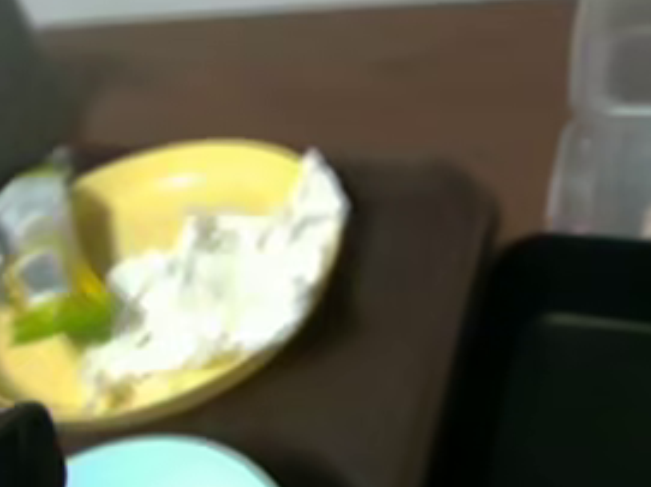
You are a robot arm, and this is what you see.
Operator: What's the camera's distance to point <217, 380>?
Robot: Around 0.323 m.
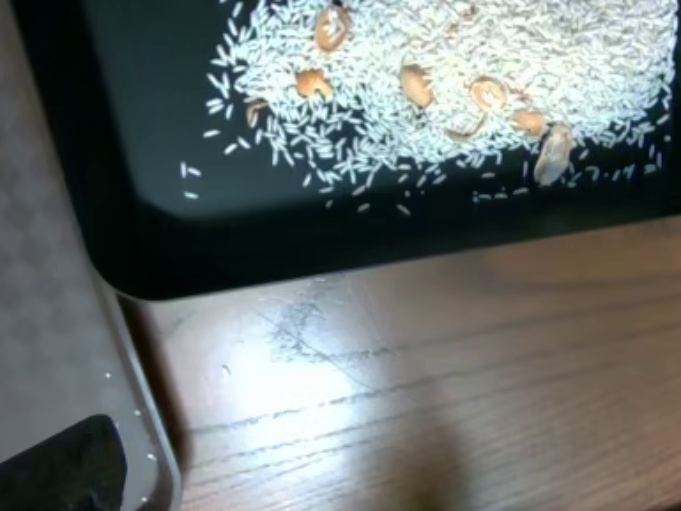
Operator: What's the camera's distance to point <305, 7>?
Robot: Around 0.243 m.
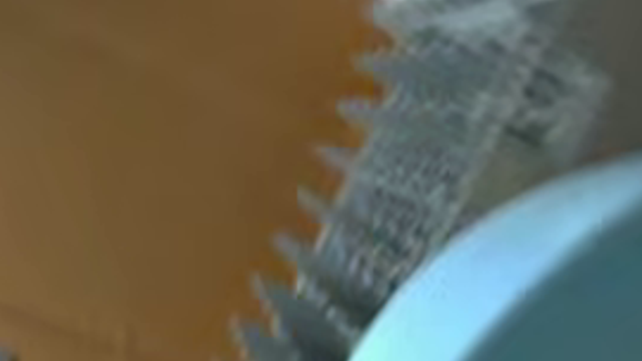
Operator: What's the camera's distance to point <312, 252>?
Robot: Around 0.840 m.
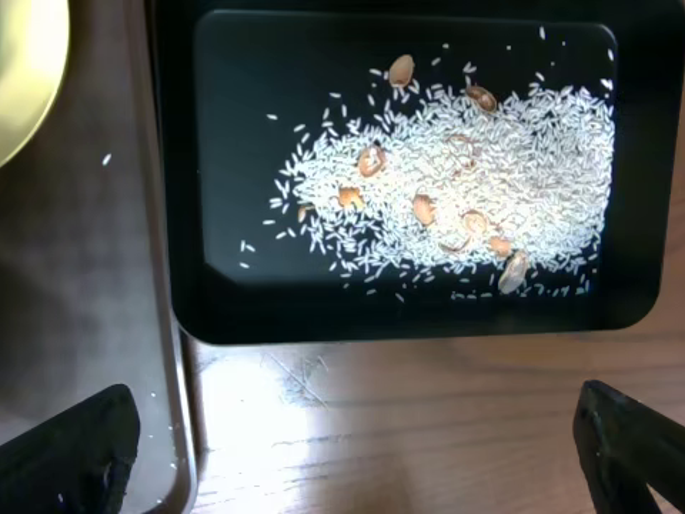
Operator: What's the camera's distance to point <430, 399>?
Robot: Around 0.307 m.
